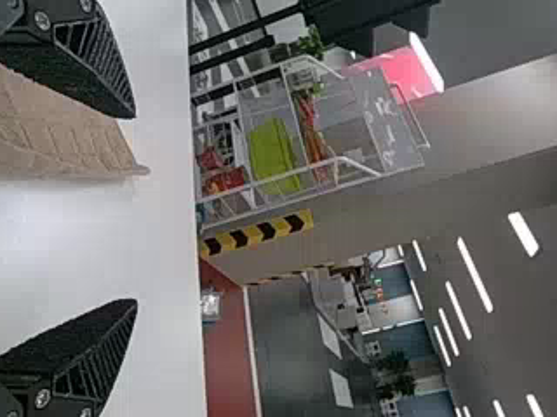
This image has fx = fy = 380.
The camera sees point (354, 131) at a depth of 2.60 meters.
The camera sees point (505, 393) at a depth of 6.23 meters.
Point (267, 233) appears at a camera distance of 2.45 meters.
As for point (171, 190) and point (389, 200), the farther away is point (389, 200).
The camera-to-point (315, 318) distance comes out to 6.37 meters.
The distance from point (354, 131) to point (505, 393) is 6.10 meters.
